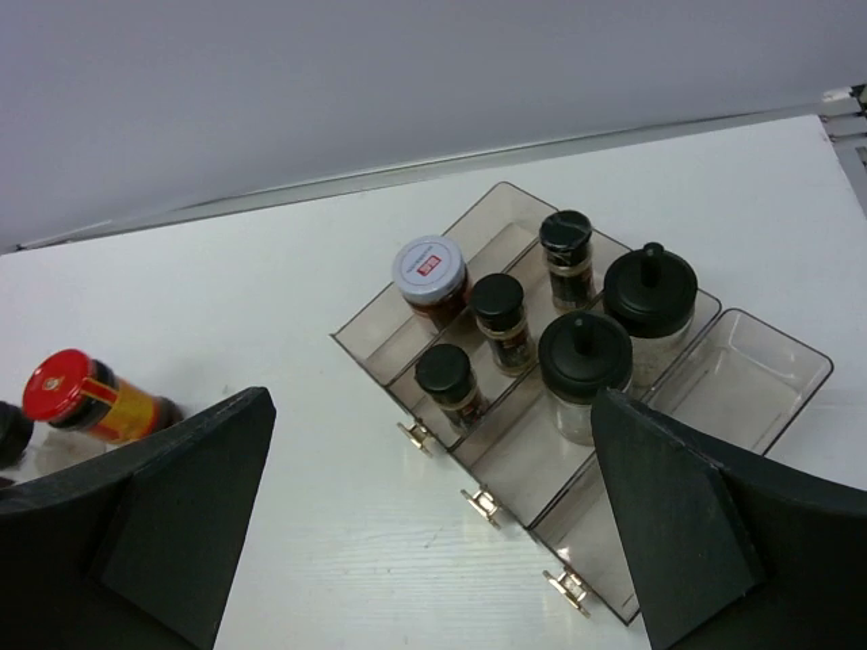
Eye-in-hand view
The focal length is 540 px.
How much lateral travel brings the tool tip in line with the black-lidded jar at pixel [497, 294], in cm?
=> 5.0 to the right
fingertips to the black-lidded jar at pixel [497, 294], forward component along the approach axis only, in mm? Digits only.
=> 196
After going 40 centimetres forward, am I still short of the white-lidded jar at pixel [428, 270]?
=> no
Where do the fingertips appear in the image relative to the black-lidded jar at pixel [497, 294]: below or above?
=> below
